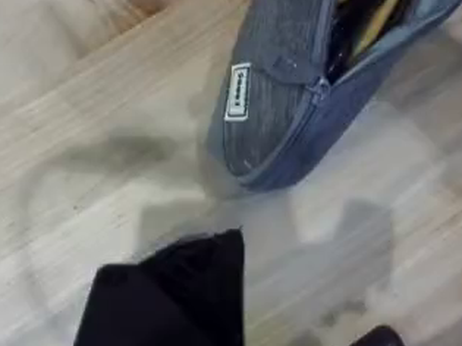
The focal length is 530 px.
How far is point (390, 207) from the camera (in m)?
0.414
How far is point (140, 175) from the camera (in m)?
0.385
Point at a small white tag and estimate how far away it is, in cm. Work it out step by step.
Pixel: (241, 91)
Edges: (235, 121), (238, 63)
Size in the image = sqrt((238 - 235)**2 + (121 - 63)**2) = 58 px
Actual size ~ 3.8 cm
Distance = focal length * actual size / size in the image = 530 * 3.8 / 58 = 34.7 cm
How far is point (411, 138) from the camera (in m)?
0.413
